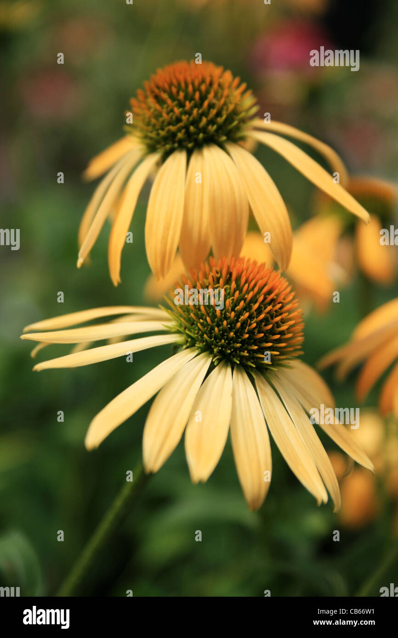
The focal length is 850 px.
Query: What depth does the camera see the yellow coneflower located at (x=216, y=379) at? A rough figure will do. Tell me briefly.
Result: It's roughly 19 cm from the lens.
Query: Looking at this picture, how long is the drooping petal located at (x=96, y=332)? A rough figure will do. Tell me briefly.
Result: About 4 cm.
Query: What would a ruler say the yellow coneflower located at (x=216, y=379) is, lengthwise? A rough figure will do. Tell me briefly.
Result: close to 8 cm
